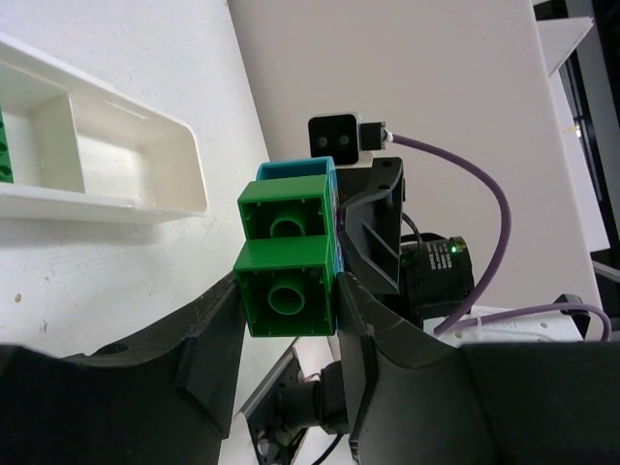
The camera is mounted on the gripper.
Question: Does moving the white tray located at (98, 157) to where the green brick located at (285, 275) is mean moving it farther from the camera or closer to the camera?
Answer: Closer

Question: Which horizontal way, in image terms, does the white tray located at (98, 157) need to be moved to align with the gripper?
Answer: Right

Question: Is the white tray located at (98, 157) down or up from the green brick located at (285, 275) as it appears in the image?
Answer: Up

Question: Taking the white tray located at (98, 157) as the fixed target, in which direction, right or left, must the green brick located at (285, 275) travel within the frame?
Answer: Left

